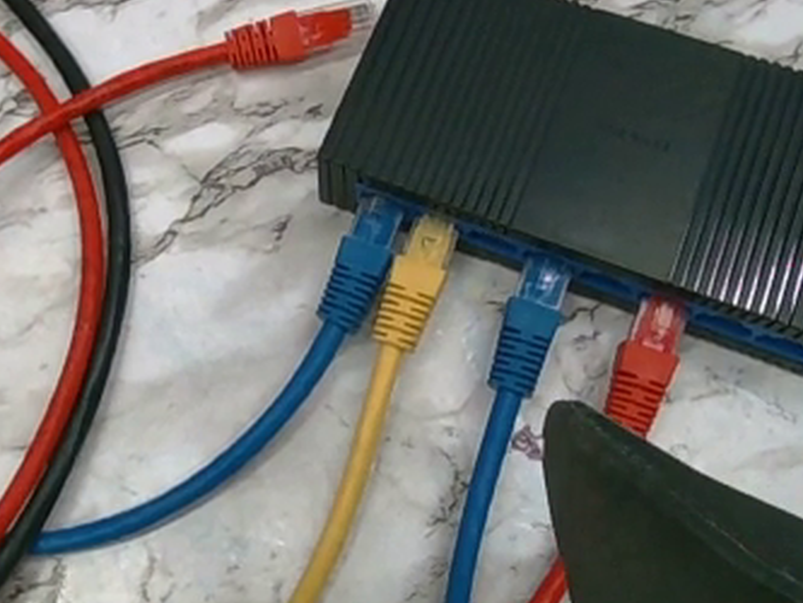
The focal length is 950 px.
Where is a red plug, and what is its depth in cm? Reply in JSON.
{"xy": [645, 358], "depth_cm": 22.3}
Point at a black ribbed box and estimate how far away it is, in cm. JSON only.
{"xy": [693, 170], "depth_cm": 22.5}
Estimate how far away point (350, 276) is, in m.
0.23
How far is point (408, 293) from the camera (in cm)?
23.2
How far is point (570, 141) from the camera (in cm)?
23.0
